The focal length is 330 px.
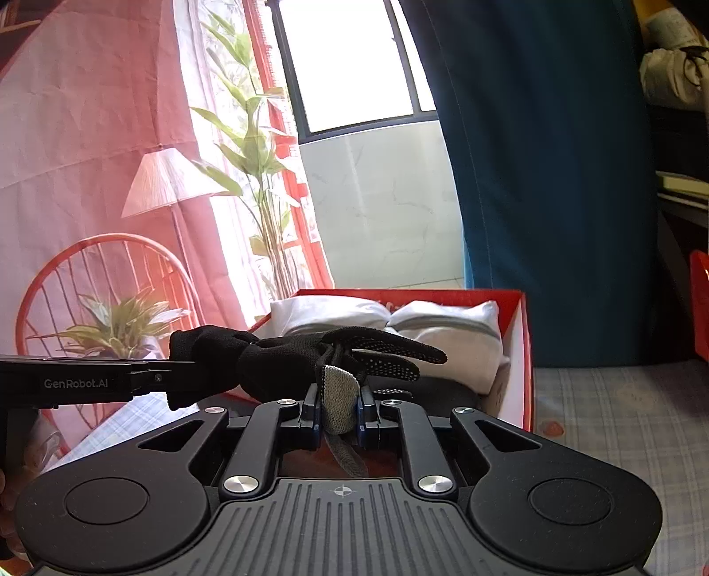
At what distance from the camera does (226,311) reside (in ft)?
2.49

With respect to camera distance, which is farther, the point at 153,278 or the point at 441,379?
the point at 153,278

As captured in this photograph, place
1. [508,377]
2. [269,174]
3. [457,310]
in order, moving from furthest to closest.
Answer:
1. [269,174]
2. [457,310]
3. [508,377]

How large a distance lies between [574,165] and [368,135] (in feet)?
5.63

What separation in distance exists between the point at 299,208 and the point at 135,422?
2.457ft

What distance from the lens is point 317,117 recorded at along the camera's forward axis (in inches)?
72.71

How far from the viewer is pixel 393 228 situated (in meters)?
1.97

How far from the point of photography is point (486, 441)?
0.225 ft

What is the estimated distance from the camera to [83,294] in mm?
450

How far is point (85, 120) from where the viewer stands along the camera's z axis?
395 millimetres

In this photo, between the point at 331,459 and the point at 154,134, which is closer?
the point at 331,459

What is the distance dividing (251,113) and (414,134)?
1.26 m

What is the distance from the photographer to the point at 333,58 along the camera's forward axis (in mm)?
1644

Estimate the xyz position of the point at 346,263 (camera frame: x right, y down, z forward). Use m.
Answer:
(0.054, -0.295, 2.114)

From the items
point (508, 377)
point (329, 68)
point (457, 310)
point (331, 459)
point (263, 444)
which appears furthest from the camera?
point (329, 68)

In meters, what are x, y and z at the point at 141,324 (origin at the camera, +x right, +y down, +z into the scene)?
(-0.382, 0.029, 0.560)

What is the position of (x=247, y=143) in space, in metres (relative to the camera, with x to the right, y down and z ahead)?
(-0.237, -0.437, 0.768)

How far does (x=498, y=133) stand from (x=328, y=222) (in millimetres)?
1757

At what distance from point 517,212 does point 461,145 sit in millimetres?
106

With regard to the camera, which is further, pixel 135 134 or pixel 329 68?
pixel 329 68

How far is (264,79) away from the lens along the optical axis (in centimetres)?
78.2

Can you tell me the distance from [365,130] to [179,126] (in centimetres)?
143.4

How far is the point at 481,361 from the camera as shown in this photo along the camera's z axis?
0.28 m
